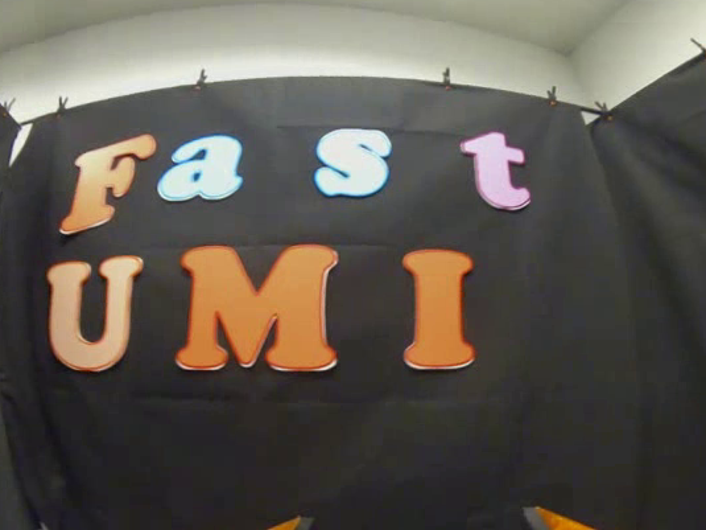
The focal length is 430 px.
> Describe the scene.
A black cloth hangs from clips in front of a pale wall, with large colourful letters on it. The letters spell "Fast" on the top row and "UMI" below. Two orange tips, probably the gripper's, show at the bottom edge.
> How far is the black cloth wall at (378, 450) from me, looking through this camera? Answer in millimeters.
The black cloth wall at (378, 450) sits about 941 millimeters away.
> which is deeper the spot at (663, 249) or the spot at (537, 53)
The farther one is the spot at (537, 53).
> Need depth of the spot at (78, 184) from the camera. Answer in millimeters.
That's 1217 millimeters.
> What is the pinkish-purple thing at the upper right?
It is a cut-out of the lowercase letter "t".
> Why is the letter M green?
It isn't green; it's orange.
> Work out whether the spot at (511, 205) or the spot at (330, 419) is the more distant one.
The spot at (511, 205), it's more distant.
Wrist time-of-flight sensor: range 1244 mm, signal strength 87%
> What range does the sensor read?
1244 mm
